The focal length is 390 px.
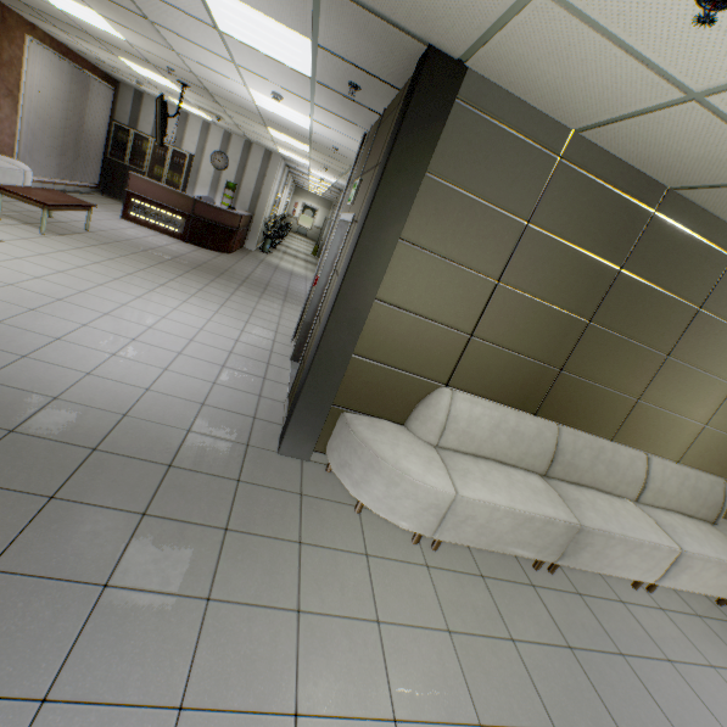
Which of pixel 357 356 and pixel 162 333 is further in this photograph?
pixel 162 333

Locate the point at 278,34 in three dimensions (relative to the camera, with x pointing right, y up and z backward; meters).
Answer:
(-0.74, 2.88, -3.47)

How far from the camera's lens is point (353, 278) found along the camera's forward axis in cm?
305

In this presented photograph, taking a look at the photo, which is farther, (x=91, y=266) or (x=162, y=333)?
(x=91, y=266)

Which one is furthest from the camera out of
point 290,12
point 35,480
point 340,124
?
point 340,124

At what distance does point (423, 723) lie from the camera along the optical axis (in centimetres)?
192

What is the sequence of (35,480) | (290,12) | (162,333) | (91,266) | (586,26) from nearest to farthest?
(586,26) → (35,480) → (290,12) → (162,333) → (91,266)

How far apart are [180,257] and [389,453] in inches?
316

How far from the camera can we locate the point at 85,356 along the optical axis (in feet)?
12.5

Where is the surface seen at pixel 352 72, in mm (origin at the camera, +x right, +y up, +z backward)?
(-95, 2648, -3580)

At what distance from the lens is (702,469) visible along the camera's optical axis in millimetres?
4365

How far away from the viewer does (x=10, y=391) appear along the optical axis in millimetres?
2992

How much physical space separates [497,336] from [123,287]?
17.7 feet

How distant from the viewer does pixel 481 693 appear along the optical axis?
217cm

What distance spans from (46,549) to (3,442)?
3.15 ft

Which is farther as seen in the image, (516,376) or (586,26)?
(516,376)

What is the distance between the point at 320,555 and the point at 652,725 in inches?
91.8

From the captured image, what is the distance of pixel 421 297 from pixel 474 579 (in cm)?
226

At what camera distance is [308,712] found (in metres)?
1.79

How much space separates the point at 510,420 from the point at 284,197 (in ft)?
69.5

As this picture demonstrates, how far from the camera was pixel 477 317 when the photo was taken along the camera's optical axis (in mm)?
3331

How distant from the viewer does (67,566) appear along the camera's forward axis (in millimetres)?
1993

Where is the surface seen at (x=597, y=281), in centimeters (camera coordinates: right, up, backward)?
(204, 71, -336)
